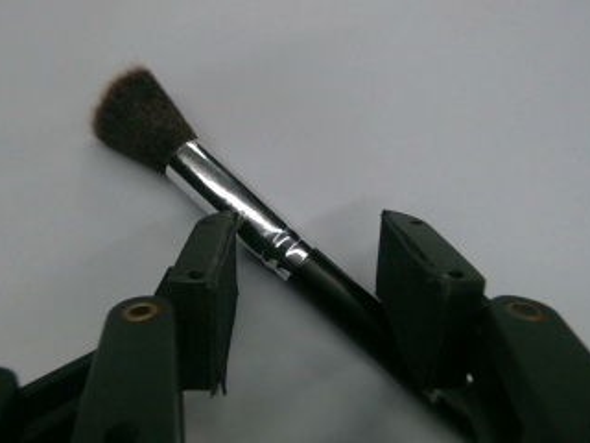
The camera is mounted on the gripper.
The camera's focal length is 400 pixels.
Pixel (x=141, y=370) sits 2.1 inches from the camera.
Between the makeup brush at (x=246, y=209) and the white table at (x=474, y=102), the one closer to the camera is the makeup brush.
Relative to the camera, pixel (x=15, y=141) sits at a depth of 4.6 inches.
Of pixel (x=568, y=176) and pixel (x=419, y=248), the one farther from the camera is pixel (x=568, y=176).
